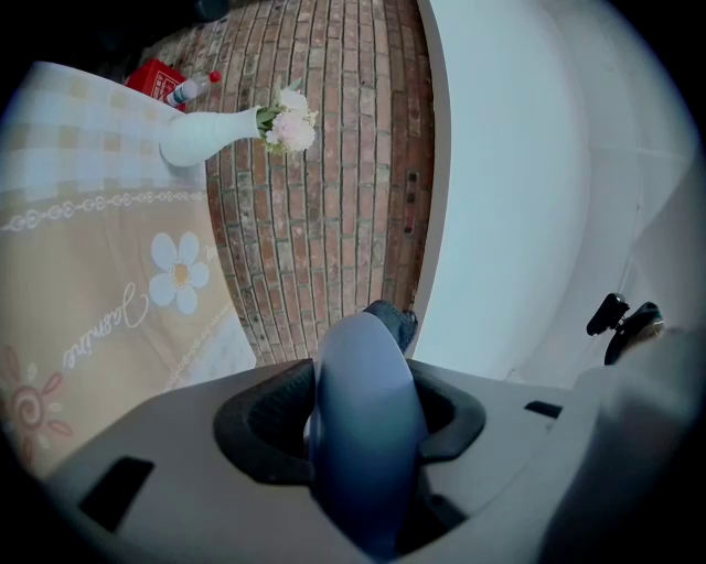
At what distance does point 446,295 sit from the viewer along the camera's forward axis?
25.68 inches

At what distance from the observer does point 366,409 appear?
7.0 centimetres

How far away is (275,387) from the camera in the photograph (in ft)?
0.22

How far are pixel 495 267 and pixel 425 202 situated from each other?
448 millimetres

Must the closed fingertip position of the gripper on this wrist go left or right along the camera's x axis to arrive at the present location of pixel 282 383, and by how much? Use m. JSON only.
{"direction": "left", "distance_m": 0.042}

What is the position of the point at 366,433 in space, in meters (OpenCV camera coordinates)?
(0.006, 0.071, 0.061)

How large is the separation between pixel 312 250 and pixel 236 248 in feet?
1.02

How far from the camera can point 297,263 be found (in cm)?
64.4

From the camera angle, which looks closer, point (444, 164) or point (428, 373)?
point (428, 373)

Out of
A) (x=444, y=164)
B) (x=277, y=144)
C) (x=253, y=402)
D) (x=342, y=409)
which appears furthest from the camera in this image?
(x=444, y=164)

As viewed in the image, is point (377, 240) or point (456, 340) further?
point (456, 340)

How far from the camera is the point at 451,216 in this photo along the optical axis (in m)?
0.52

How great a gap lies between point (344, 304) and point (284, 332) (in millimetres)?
340

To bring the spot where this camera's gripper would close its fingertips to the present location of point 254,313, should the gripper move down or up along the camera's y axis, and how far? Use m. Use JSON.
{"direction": "down", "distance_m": 0.097}

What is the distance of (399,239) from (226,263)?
0.73 m

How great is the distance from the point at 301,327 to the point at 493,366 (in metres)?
1.54

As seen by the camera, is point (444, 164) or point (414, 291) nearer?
point (444, 164)

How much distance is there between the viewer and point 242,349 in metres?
0.54

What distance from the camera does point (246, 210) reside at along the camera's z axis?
0.53 m

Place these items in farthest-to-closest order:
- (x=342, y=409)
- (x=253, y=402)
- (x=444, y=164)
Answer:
1. (x=444, y=164)
2. (x=342, y=409)
3. (x=253, y=402)

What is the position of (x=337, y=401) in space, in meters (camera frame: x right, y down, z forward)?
(-0.009, 0.065, 0.079)

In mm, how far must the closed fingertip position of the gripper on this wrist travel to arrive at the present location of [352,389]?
31

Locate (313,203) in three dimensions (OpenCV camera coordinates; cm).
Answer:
(-14.1, -28.3, 56.0)

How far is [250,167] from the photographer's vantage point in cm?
47.4

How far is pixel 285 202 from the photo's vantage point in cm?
54.3

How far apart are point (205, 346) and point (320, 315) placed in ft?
1.59

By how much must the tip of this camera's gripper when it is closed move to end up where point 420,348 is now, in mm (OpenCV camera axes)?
(333, 286, 662)
